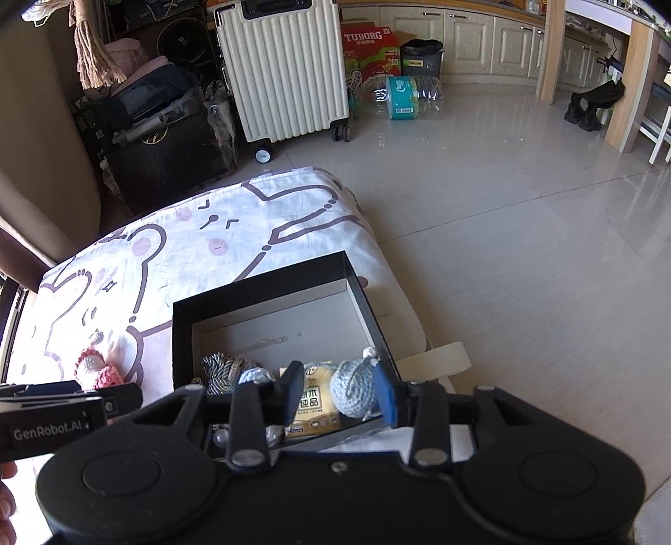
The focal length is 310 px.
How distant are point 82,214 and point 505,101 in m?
1.796

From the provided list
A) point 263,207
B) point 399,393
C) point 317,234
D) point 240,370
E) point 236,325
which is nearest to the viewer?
point 399,393

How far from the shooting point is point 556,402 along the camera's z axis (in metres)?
0.427

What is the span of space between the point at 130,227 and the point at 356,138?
75.5 cm

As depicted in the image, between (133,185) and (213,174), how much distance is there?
261 millimetres

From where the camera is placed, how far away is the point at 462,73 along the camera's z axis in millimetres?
1293

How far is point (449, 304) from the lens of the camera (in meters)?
0.562

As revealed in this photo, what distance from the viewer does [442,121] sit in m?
1.009

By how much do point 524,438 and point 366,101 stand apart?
1255mm

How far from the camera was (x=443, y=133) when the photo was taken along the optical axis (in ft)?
3.126

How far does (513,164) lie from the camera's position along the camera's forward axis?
832 mm

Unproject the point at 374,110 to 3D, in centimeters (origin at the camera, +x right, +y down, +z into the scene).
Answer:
(12.6, -69.4, 104.9)

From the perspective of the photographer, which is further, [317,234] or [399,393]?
[317,234]

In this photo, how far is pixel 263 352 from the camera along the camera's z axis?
1.106ft

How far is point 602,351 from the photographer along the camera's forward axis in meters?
0.463

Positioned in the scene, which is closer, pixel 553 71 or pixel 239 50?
pixel 239 50

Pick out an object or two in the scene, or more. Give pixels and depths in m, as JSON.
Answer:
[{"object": "black box", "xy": [260, 289], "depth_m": 0.334}, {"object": "yellow packet", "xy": [313, 398], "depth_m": 0.274}, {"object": "grey-blue crochet ball", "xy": [357, 392], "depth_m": 0.246}]

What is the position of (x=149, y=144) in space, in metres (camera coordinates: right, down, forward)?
(-0.549, -0.421, 0.697)
